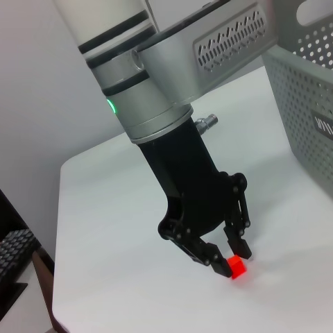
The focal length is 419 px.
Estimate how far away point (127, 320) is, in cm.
41.1
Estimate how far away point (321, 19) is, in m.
0.492
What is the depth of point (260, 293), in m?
0.374
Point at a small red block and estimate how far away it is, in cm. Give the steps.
Position in the image: (238, 266)
Opposite edges: (231, 256), (240, 275)
Span in pixels = √((240 - 231)² + (275 - 256)²) = 21 px
True span ≈ 2.1 cm
Depth = focal length × true span / span in pixels = 419 × 2.1 / 21 = 41.9 cm
